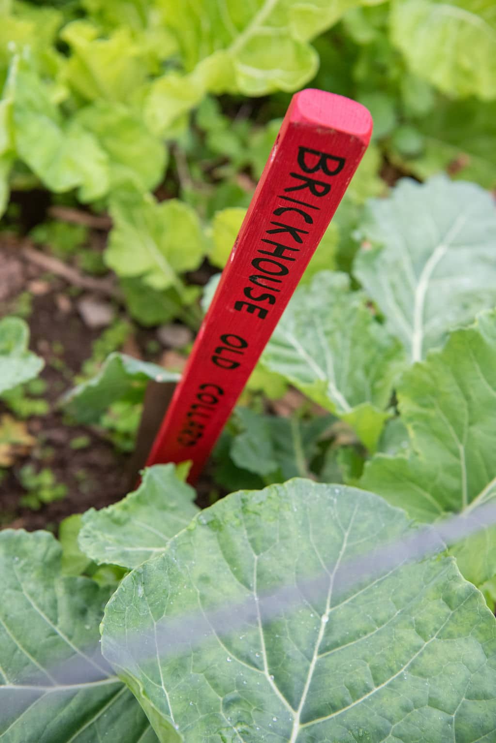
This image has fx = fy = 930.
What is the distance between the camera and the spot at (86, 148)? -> Estimated at 68.2cm.
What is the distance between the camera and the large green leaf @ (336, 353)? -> Estimated at 58.4cm.
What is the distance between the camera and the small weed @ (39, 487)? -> Estimated at 62.8cm.
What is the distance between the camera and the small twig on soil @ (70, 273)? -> Estimated at 74.5cm.
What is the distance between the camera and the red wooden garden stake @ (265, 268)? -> Estimated at 43.4cm.
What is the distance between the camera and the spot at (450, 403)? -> Estimated at 52.4cm.
